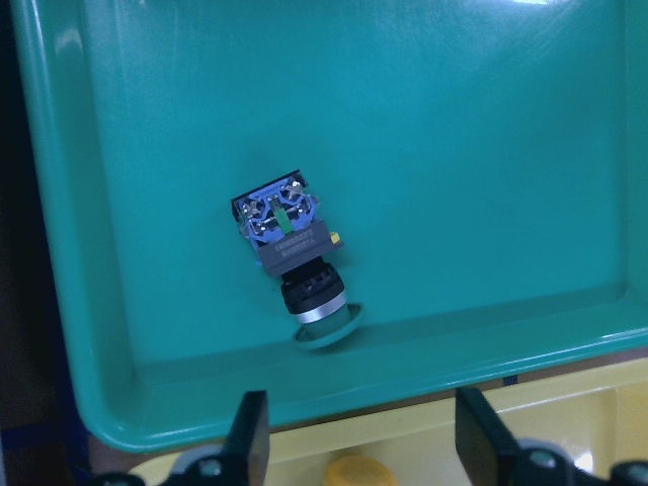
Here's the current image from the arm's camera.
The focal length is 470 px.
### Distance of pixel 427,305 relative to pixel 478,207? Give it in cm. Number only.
6.2

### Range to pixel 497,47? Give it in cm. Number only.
25.5

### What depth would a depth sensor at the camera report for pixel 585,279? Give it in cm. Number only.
28.8

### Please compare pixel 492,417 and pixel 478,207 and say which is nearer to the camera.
pixel 492,417

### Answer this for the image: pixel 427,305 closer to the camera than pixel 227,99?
Nope.

